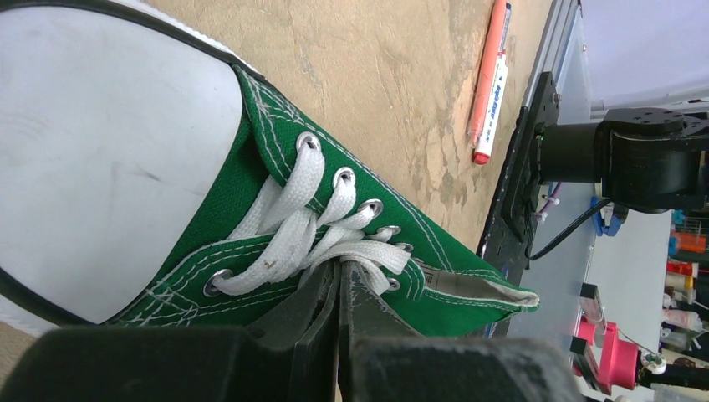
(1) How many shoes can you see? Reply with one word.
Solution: One
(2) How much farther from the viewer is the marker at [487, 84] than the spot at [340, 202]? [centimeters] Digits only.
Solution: 17.2
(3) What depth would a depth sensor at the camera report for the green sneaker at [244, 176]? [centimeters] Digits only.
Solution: 9.8
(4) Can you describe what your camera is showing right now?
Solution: My dark gripper fingers are at the laces of a green shoe with a large white toe cap, which rests on a light brown surface. Nearby are a red marker and another red item lying beside it. On the right there is a black mechanical part with a cable, and a cluttered background with colorful items.
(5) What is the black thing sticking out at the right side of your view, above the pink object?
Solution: It looks like a black jointed mechanical part with a cable, attached to a dark mount.
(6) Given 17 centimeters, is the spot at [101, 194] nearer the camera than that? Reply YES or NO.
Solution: YES
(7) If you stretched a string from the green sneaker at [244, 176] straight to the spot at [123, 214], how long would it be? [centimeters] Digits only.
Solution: 3.1
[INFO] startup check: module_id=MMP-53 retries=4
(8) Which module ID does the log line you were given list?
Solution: The log line lists the module ID MMP-53.
